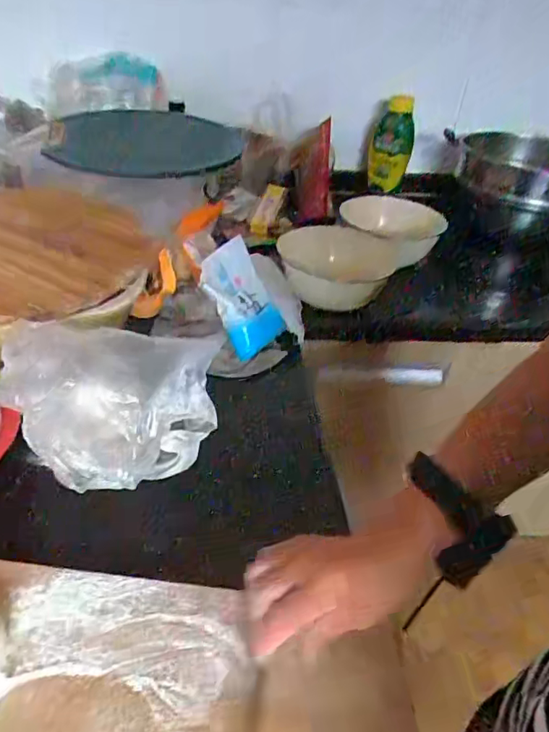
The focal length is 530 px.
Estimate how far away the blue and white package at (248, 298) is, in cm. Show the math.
Edges: (215, 250), (265, 348)
Real size ≈ 16.3 cm
Size in the image = √((265 - 215)² + (348 - 250)²) = 110 px
Distance = focal length · real size / size in the image = 530 · 16.3 / 110 = 78.5 cm
